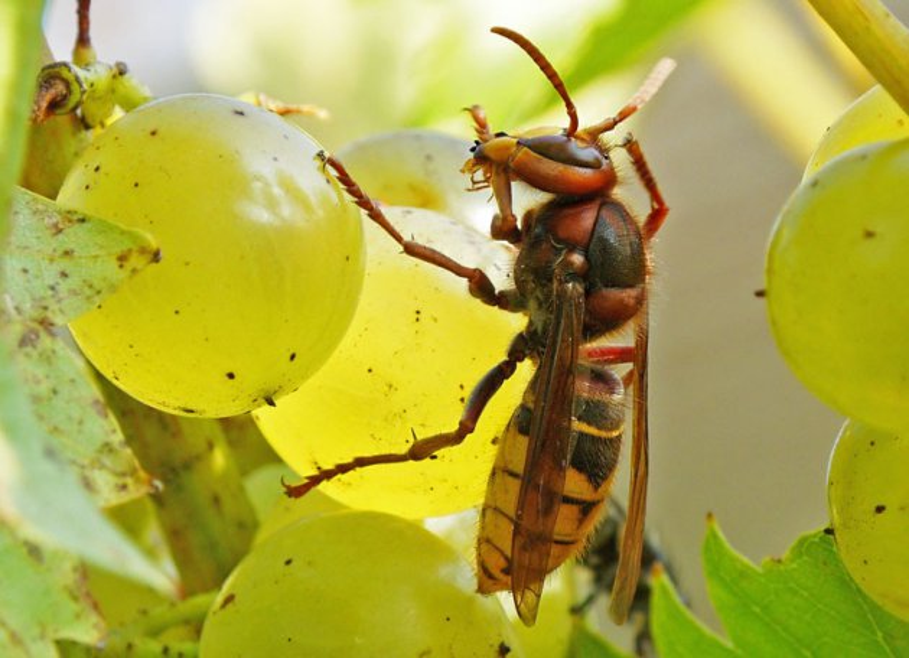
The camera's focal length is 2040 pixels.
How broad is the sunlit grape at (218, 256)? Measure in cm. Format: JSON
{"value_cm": 1.7}
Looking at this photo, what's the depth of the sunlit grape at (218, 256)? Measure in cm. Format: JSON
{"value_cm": 10.9}
